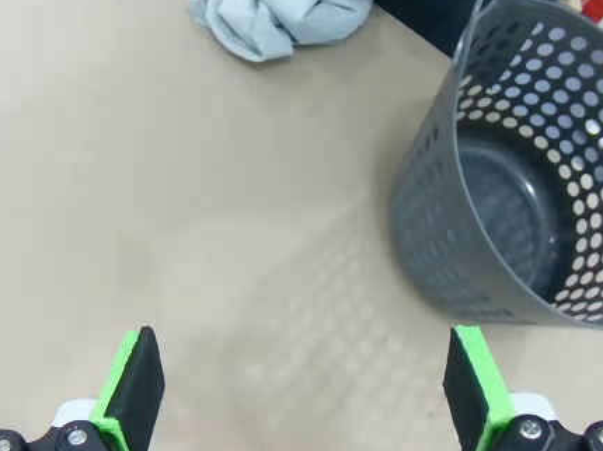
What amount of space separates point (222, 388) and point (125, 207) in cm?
18.0

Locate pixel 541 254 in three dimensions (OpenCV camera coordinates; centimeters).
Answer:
(24.9, 3.2, 48.9)

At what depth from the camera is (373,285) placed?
45.9 centimetres

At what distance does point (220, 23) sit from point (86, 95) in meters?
0.157

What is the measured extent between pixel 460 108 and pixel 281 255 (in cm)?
21.3

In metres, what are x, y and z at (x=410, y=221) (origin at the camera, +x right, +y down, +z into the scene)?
(0.086, -0.002, 0.397)

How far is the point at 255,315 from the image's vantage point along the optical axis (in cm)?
43.6

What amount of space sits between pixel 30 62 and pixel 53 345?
0.288 meters

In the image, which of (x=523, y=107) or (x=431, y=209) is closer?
(x=431, y=209)

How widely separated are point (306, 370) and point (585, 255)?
299 millimetres

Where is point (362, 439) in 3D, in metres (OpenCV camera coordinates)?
(0.053, 0.189, 0.422)

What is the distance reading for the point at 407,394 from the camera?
17.27 inches

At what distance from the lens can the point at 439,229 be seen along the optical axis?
33.3 centimetres

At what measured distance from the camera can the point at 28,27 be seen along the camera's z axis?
470mm

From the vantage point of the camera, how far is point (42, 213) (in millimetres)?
425

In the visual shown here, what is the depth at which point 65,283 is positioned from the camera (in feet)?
1.359

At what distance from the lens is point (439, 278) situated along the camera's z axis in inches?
15.11

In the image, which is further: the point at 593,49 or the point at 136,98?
the point at 136,98

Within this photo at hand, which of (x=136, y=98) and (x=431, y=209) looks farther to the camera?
(x=136, y=98)

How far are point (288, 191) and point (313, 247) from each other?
5.7 cm

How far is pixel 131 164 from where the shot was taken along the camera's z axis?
451 mm
